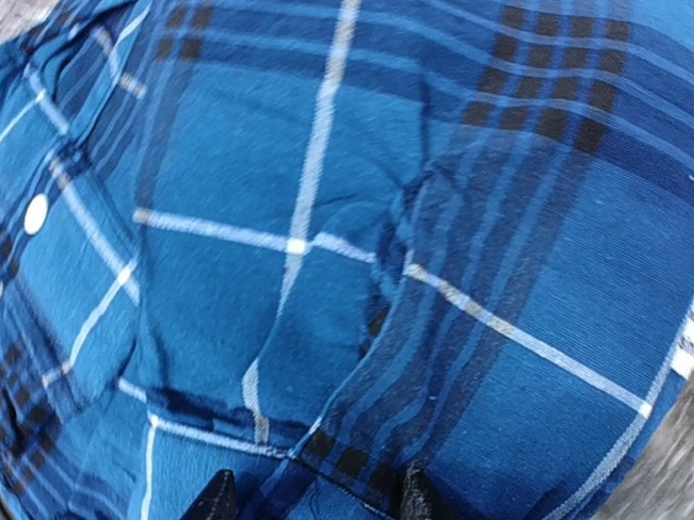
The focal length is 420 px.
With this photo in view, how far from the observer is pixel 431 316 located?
9.2cm

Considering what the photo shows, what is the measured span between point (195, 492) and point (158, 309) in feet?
0.166

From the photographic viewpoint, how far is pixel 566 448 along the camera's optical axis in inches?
3.11

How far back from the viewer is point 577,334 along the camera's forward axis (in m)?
0.082

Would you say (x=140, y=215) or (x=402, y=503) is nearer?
(x=402, y=503)

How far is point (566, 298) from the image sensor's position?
0.274 feet

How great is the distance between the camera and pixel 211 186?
10.5 centimetres

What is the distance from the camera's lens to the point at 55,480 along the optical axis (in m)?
0.113

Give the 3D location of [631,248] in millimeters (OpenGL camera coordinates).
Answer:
(65, 3, -82)

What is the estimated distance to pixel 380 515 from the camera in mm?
87

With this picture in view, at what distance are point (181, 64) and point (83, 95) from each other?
0.053 m

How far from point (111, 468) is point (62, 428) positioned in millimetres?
27

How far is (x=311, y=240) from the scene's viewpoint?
0.333ft

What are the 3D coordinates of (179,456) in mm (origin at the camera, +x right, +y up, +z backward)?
(-44, -53, -98)

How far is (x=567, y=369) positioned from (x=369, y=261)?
52 millimetres

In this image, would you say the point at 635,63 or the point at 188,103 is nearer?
the point at 635,63

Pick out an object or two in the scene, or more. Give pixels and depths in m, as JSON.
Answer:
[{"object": "cloth", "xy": [353, 386], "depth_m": 0.093}]
